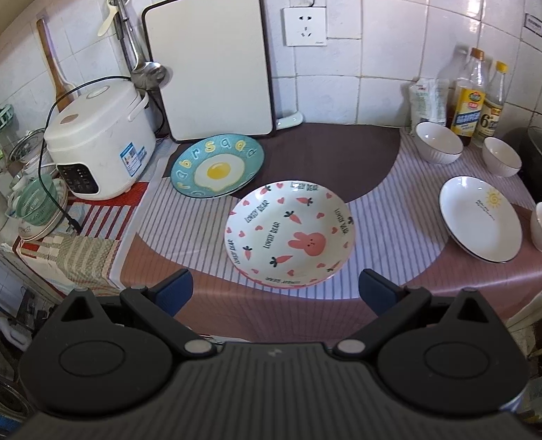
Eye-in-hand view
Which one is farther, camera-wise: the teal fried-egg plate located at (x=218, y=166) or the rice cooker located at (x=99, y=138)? the teal fried-egg plate
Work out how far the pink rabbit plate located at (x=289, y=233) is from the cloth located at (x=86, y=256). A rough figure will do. 41 cm
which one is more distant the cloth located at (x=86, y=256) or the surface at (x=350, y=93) the surface at (x=350, y=93)
